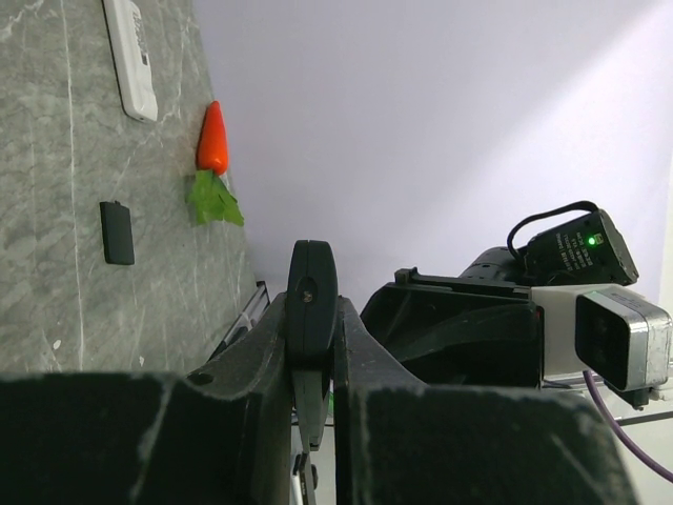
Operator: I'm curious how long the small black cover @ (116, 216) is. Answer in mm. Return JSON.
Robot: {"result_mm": 59}
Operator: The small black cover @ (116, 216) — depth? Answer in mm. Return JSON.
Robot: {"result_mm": 381}
